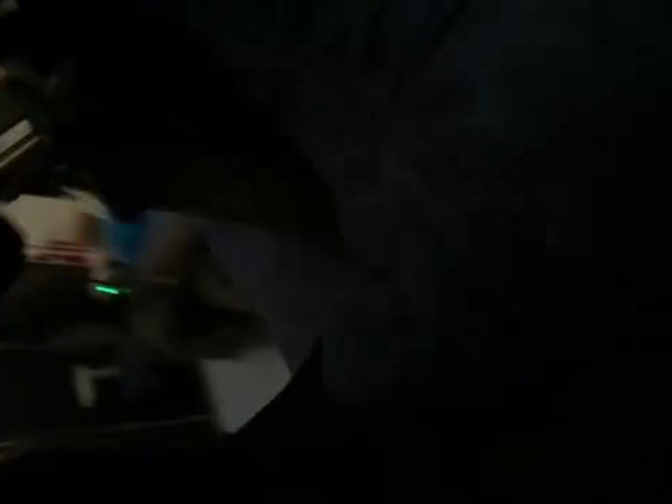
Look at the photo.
- the spot at (254, 375) camera distance: 338 millimetres
- the spot at (270, 395) camera distance: 317 millimetres
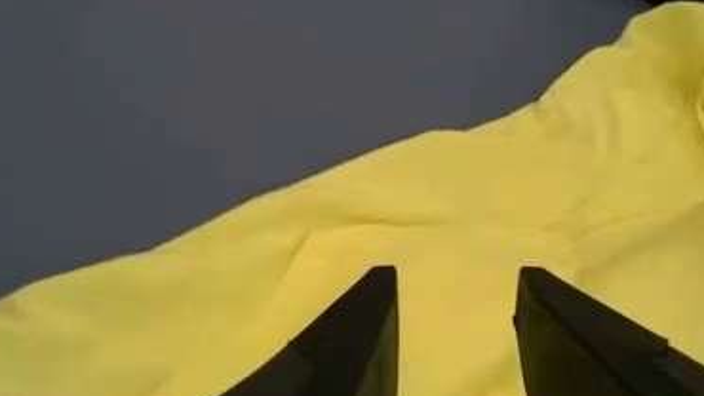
- the spot at (299, 257) camera distance: 290 millimetres
- the spot at (149, 149) camera distance: 302 millimetres
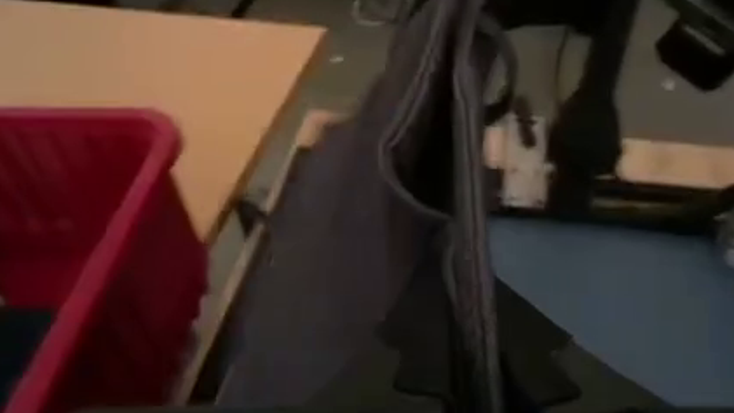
- the spot at (119, 89) camera distance: 939 millimetres
- the spot at (81, 189) camera distance: 608 millimetres
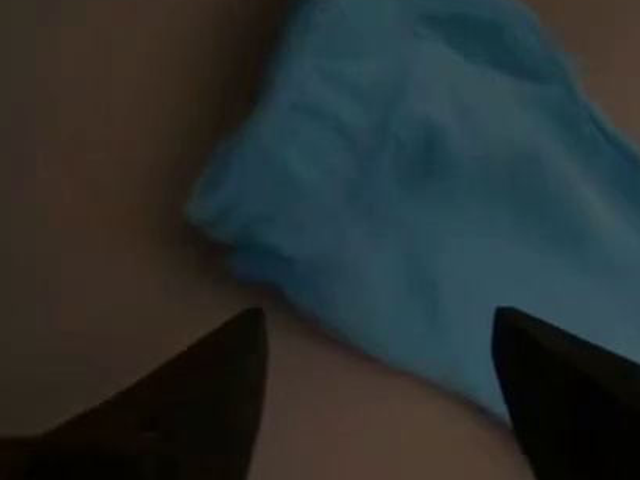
- the spot at (463, 449) camera distance: 200 millimetres
- the spot at (211, 284) camera distance: 151 millimetres
